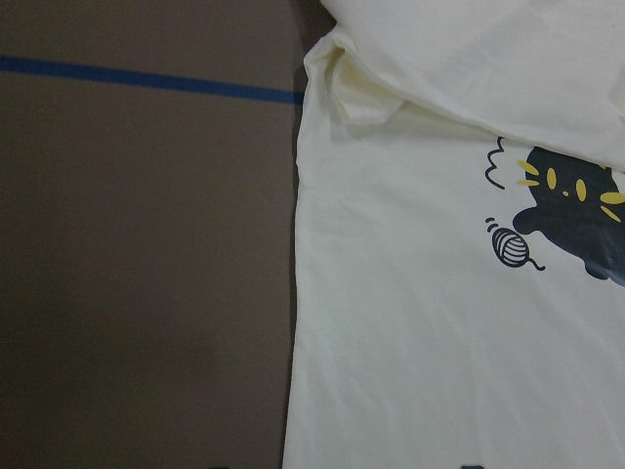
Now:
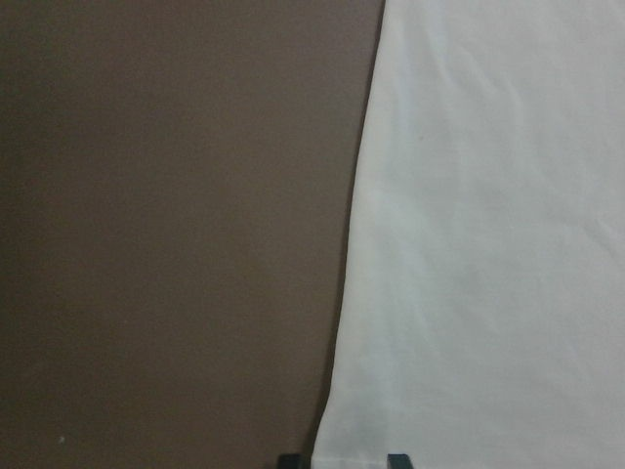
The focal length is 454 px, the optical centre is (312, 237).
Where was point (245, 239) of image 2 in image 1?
out of view
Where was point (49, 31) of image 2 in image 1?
[46, 437]
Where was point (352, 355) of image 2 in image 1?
out of view
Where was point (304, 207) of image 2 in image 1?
out of view
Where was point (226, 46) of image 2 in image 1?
[182, 419]
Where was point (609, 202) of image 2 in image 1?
out of view
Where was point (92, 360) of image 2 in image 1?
out of view
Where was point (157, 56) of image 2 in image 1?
[131, 439]
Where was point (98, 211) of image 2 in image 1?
out of view
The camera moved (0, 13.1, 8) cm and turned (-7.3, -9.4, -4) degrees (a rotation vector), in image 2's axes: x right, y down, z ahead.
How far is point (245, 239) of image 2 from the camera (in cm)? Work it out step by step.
Same point in image 1: out of view, so can't triangulate
Depth ≈ 16.2 cm
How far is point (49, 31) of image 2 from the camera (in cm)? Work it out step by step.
Same point in image 1: (46, 437)
Lens distortion: small
With the camera's turn undone = (46, 437) rotated by (7.3, 9.4, 4) degrees = (137, 345)
Shift in y = 345 − 31 = 314 px
Pixels from centre = 345 − 237 = 108 px
Depth = (focal length × move down − pixels from centre × move ahead) ÷ shift = (454 × 13.1 − 108 × 8) ÷ 314 = (5947.4 − 864) ÷ 314 = 5083.4 ÷ 314 = 16.2 cm
